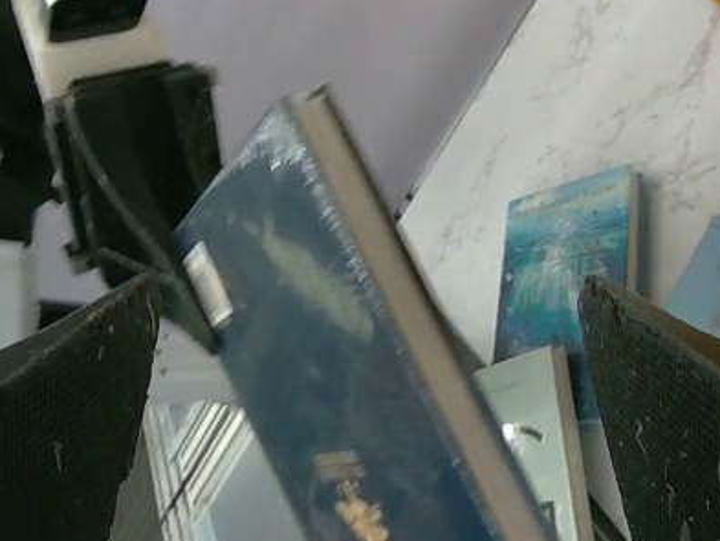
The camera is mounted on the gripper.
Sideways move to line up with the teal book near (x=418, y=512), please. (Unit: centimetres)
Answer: right 1.5 cm
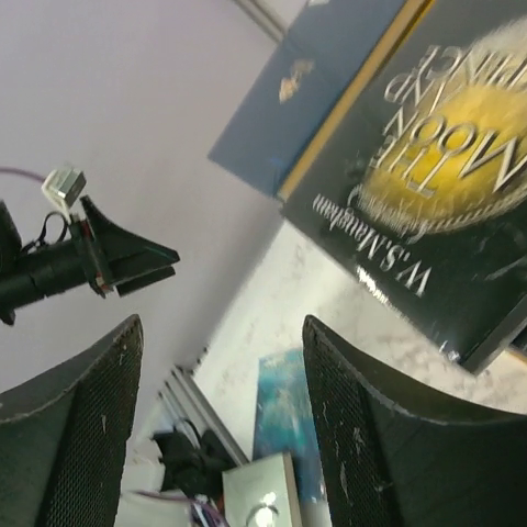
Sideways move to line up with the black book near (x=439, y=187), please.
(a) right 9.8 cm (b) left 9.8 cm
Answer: (a) right 9.8 cm
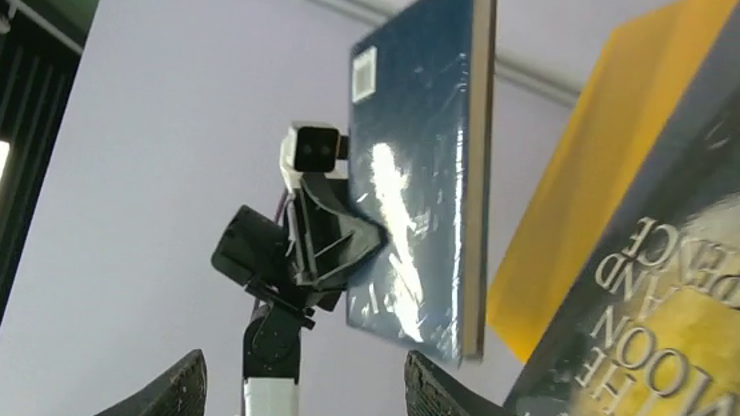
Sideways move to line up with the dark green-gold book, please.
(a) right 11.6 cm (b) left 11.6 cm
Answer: (a) right 11.6 cm
